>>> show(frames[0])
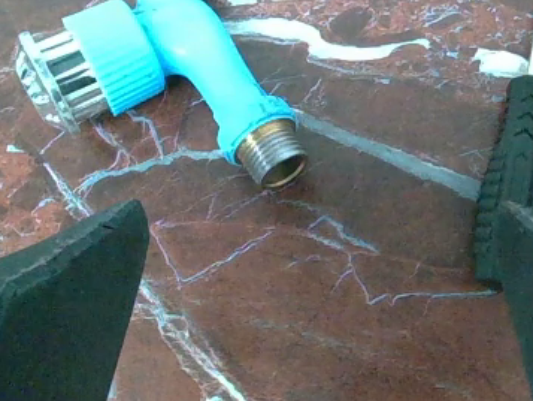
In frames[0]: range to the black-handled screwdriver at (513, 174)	18.4cm
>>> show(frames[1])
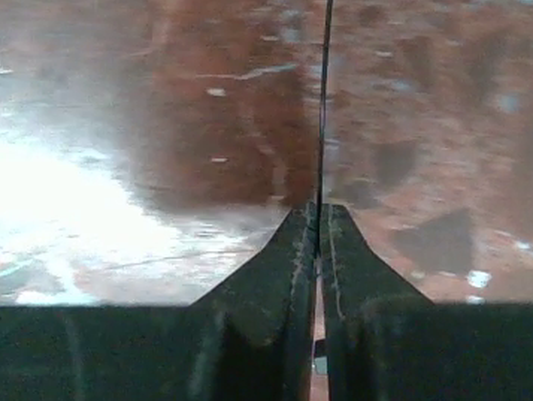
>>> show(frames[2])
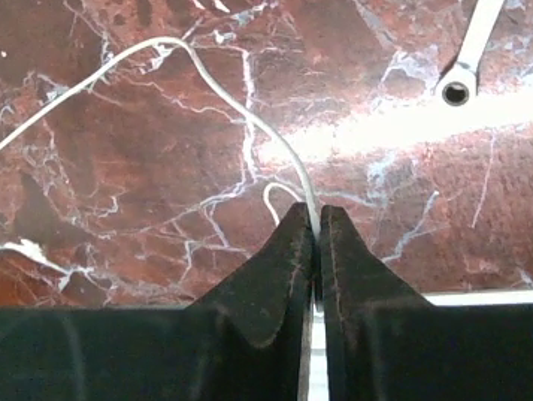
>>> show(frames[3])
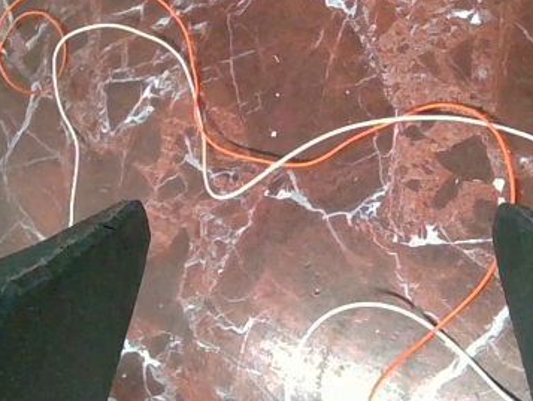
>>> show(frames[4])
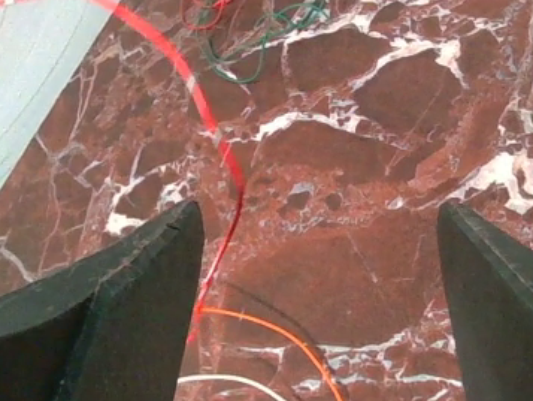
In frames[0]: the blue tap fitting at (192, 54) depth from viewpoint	20.3cm
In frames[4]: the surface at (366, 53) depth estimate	40.3cm
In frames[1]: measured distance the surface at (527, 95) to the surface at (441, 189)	3.5cm
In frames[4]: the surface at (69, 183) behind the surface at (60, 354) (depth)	46.4cm
